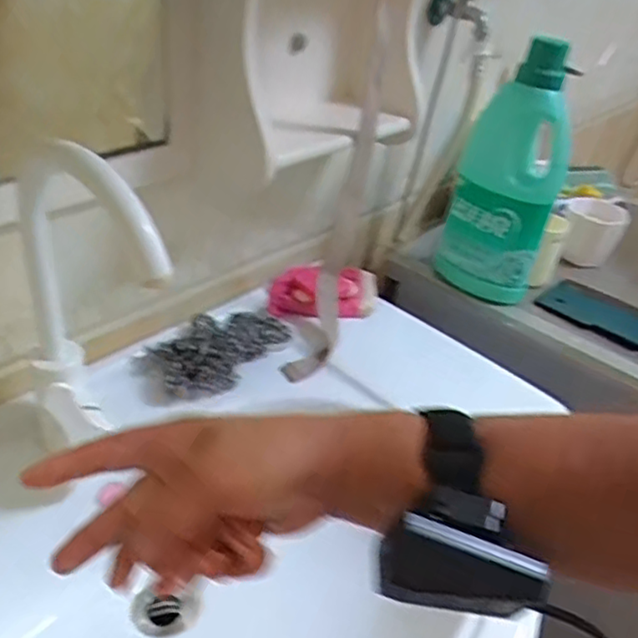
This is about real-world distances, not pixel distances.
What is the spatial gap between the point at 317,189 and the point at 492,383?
0.33 m

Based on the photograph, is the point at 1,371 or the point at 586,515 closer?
the point at 586,515

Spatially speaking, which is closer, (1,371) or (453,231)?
(1,371)

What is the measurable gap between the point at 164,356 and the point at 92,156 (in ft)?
1.14

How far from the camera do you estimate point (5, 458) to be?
630 mm

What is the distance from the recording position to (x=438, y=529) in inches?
11.04

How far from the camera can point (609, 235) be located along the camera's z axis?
1038mm

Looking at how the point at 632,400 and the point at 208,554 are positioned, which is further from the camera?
the point at 632,400

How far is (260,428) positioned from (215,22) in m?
0.43

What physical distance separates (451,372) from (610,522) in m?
0.56

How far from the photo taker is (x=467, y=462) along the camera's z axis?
0.31m

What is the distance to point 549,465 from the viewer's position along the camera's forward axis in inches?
11.94

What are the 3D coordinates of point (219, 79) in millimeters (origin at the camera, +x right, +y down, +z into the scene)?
(-96, -231, 632)

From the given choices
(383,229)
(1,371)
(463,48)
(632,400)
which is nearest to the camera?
(1,371)

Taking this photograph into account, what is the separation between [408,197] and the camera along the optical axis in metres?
1.07

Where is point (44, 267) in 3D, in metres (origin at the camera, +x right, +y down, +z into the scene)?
(-0.230, -0.043, 0.550)

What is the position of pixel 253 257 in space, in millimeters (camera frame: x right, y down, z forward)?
(-84, -79, 841)

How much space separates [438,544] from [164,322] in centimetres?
60.4

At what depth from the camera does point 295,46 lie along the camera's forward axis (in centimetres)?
72.9

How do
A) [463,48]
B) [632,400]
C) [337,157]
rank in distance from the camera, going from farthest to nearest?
1. [463,48]
2. [632,400]
3. [337,157]

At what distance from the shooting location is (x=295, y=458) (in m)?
0.31

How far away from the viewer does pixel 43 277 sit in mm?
554
